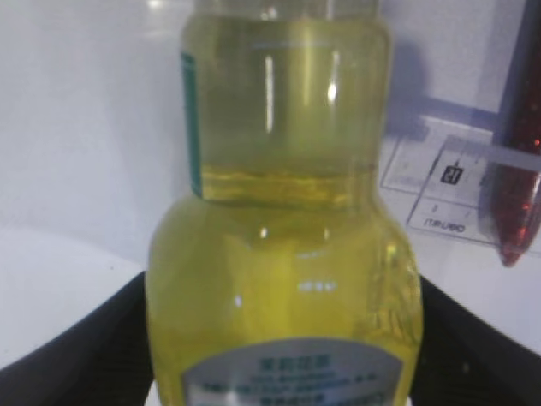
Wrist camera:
Quick one: depth of pixel column 349, row 37? Measure in inches. Digits only.
4.3

Depth estimate for pixel column 453, row 246, please. Measure in inches. Digits only.
5.9

which is deeper pixel column 235, row 385 or pixel column 519, row 104
pixel column 519, row 104

So how far away from us is pixel column 257, row 318 in this picture? Measure in inches. Digits only.
3.2

